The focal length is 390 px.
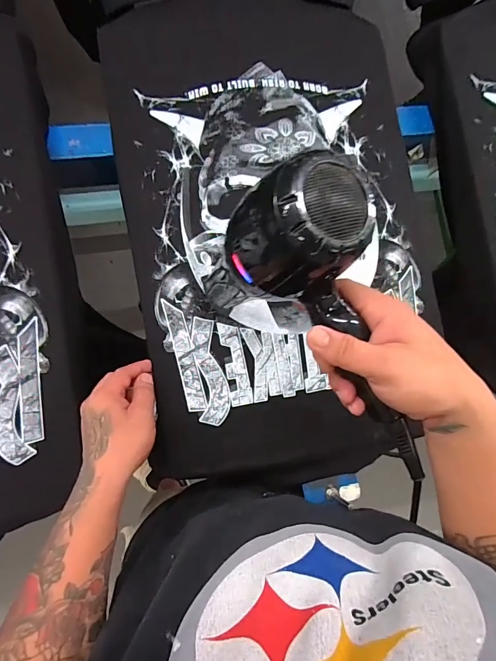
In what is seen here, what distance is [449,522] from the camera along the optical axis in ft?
1.062

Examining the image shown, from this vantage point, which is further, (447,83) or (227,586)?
(447,83)

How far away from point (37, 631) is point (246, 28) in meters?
0.787

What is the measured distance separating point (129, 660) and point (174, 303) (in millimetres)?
378

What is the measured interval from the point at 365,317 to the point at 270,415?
0.814 ft

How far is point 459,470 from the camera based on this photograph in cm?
30.6

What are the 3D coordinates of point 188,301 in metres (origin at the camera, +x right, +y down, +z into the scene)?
(-0.076, -0.034, 0.515)

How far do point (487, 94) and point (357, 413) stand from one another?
0.603 meters

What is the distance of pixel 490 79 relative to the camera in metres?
0.627

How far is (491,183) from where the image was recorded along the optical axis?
1.942ft

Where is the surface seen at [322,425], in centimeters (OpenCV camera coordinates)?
(10.3, 13.2, 51.1)

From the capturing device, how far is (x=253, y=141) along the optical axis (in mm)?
567

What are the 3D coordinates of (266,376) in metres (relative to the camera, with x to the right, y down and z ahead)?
(0.026, 0.064, 0.506)

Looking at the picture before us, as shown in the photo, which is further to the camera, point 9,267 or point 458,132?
point 458,132

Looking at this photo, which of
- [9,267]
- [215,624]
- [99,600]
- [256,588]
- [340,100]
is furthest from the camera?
[340,100]

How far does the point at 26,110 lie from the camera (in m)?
0.545

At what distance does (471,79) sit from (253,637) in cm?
78.3

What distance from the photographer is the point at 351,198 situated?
24.6 centimetres

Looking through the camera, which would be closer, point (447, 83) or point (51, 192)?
point (51, 192)

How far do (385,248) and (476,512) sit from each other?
1.218ft

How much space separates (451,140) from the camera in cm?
62.5

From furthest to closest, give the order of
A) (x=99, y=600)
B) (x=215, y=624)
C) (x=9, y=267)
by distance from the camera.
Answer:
(x=9, y=267) > (x=99, y=600) > (x=215, y=624)

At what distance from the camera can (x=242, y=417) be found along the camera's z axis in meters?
0.505
